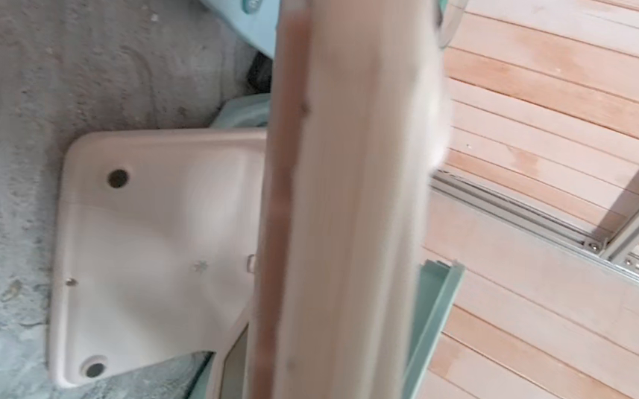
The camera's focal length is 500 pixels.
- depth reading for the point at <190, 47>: 226 mm
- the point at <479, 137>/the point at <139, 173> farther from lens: The point at <479, 137>
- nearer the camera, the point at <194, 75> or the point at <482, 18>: The point at <194, 75>
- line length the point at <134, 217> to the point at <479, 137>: 777 mm
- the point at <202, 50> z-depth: 234 mm
